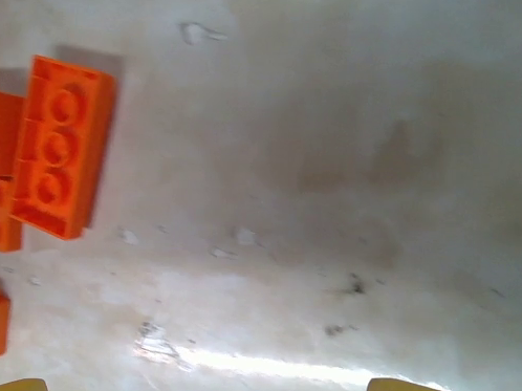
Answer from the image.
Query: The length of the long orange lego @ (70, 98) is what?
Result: Probably 6.3cm.
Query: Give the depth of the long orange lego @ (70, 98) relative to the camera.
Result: Roughly 15.5cm.
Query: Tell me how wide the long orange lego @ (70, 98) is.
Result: That'd be about 3.3cm.
